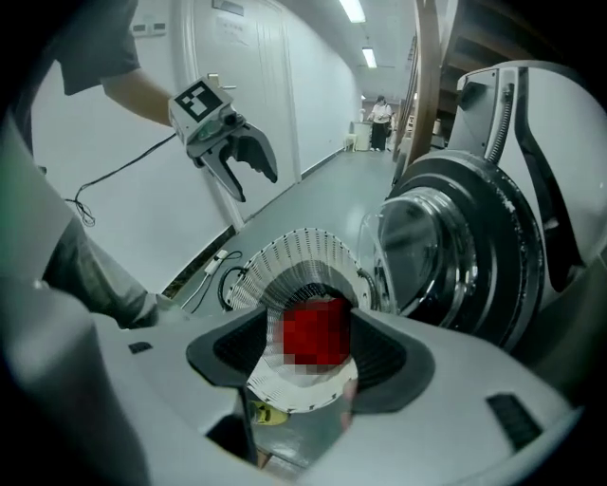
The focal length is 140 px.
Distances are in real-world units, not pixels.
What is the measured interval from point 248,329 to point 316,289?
0.606 meters

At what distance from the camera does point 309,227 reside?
1156 millimetres

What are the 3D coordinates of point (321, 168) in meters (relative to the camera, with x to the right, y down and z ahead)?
(0.209, -1.178, 2.183)

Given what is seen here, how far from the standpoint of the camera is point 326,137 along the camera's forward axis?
82.63 inches

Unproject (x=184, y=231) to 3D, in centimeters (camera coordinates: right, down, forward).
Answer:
(-77.8, -6.1, 73.8)

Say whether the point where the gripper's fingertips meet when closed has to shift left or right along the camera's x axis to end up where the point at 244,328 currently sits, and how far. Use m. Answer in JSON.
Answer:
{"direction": "left", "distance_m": 0.032}

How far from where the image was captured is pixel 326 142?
2.178 metres

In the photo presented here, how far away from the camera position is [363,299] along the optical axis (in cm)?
28.7

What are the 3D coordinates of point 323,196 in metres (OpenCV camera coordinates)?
(0.171, -0.488, 1.513)

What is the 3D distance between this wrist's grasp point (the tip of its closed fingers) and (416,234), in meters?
0.218

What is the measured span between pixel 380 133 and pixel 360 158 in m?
1.224

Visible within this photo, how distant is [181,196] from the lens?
0.661 m

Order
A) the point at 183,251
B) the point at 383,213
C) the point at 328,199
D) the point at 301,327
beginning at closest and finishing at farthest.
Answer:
the point at 383,213, the point at 301,327, the point at 183,251, the point at 328,199

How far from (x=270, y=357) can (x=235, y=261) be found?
0.713 metres

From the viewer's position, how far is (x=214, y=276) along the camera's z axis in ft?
2.713

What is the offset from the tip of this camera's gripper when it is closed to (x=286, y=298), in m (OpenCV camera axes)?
(-0.083, 0.190, 0.471)

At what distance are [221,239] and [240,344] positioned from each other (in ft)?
3.686

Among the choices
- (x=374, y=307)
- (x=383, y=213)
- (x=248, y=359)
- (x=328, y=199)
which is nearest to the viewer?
(x=248, y=359)

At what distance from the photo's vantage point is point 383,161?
8.256 ft

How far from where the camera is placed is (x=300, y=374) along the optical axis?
352 mm

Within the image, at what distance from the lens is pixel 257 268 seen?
1.401 ft

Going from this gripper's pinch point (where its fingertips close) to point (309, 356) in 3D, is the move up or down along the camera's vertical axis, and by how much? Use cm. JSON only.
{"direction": "down", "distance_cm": 33.6}

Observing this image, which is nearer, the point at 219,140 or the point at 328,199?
the point at 219,140

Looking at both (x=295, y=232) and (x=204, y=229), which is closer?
(x=295, y=232)

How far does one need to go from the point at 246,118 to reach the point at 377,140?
3571 mm

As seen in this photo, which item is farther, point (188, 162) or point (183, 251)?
point (183, 251)

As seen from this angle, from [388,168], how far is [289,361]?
9.466 ft
